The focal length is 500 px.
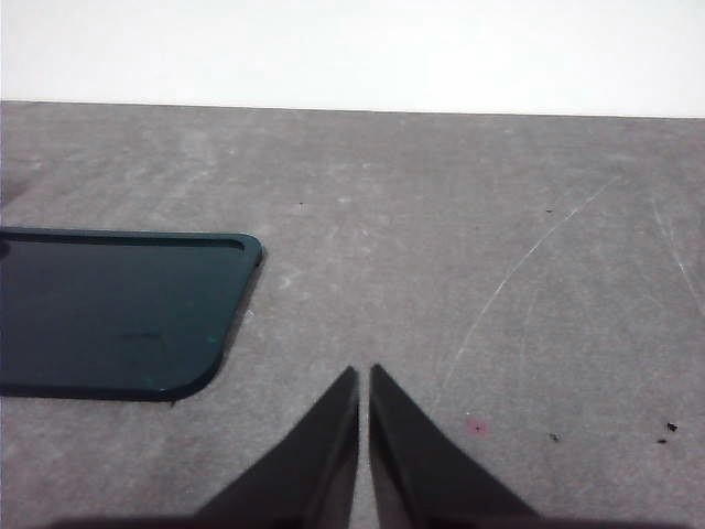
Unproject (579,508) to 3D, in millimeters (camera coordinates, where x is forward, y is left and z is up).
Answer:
(214, -94, -105)

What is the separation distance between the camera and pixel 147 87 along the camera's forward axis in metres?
0.688

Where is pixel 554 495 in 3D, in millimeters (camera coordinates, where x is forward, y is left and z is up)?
(218, -85, -102)

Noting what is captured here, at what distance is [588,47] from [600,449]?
55.6 centimetres

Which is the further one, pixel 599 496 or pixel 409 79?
pixel 409 79

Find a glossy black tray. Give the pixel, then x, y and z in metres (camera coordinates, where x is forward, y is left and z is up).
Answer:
(109, 310), at (0.318, 0.160, -0.030)

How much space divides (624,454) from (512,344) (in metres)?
0.082

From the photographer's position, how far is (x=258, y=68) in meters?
0.665

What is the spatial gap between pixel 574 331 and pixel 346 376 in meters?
0.238

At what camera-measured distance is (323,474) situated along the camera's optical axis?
0.249ft

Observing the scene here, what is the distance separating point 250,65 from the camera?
2.175 feet

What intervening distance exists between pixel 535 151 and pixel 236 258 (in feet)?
1.217

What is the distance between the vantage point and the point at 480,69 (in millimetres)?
649

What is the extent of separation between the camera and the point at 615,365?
28.5 centimetres

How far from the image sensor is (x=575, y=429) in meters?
0.248

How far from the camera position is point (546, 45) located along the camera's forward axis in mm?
628

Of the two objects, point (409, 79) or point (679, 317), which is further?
point (409, 79)

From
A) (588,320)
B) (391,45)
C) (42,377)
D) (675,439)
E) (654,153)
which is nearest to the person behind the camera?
(675,439)
